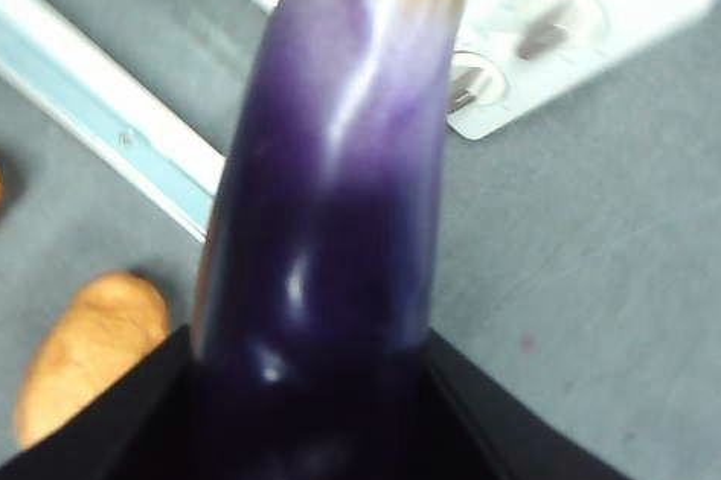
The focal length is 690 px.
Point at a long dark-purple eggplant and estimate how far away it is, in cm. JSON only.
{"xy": [331, 215], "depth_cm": 8.1}
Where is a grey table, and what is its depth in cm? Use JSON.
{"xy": [621, 273], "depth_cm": 46.7}
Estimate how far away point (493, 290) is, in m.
0.437
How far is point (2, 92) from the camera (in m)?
0.378
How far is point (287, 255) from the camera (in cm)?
8.1
